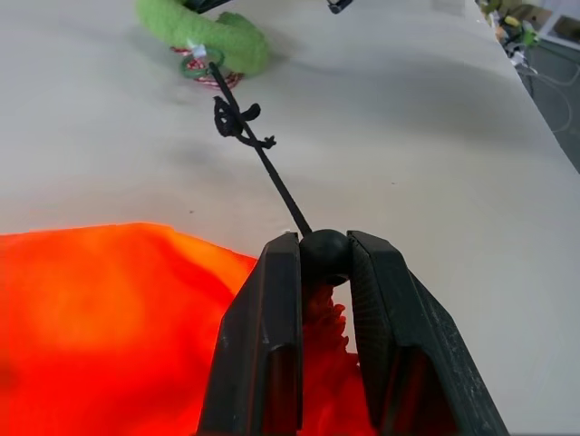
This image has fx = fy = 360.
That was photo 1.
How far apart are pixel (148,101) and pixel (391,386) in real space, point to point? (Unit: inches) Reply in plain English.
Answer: Pixel (391,386) lies at a distance from pixel (148,101) of about 7.2 inches.
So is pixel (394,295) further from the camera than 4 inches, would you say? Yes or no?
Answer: no
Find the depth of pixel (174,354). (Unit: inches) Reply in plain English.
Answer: In this image, the depth of pixel (174,354) is roughly 4.7 inches.
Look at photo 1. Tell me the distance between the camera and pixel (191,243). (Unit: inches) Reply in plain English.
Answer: The depth of pixel (191,243) is 5.5 inches.
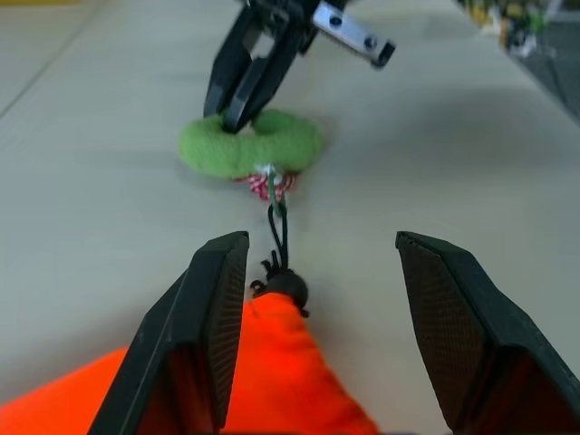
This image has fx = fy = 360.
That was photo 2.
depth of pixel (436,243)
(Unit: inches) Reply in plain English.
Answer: Along the camera's viewing axis, pixel (436,243) is 3.4 inches out.
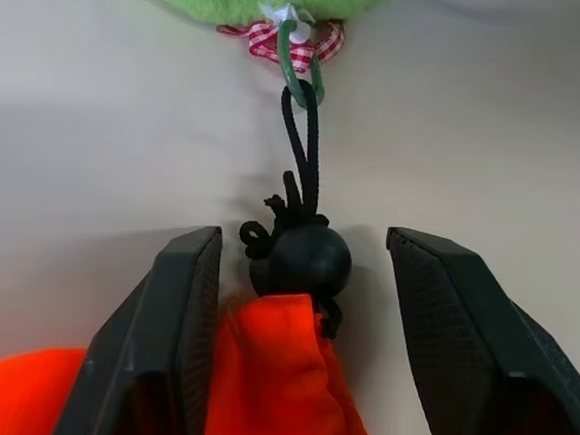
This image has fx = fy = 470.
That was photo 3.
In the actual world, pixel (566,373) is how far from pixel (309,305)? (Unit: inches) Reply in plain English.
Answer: The actual distance between pixel (566,373) and pixel (309,305) is close to 1.7 inches.
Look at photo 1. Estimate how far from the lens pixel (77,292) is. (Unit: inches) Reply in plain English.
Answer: From the look of it, pixel (77,292) is 4.8 inches from the camera.
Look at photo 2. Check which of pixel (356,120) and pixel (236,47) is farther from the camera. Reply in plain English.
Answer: As for pixel (356,120) and pixel (236,47), the farther away is pixel (356,120).
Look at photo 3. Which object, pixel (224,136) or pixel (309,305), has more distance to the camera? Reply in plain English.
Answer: Comparing pixel (224,136) with pixel (309,305), the object at greater depth is pixel (224,136).
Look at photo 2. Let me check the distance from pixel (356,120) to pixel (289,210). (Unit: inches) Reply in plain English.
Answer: As the crow flies, pixel (356,120) to pixel (289,210) is 3.5 inches.
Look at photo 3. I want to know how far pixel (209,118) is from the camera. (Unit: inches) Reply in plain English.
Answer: Relative to the camera, pixel (209,118) sits at a depth of 4.7 inches.
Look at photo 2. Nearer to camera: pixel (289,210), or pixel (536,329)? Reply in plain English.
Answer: Looking at pixel (289,210) and pixel (536,329), what sits nearer the lens is pixel (536,329).
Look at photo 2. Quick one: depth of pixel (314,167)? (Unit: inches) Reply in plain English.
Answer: The picture puts pixel (314,167) at a depth of 8.1 inches.
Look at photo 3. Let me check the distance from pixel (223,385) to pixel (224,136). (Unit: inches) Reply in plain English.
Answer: The 3D distance between pixel (223,385) and pixel (224,136) comes to 2.3 inches.
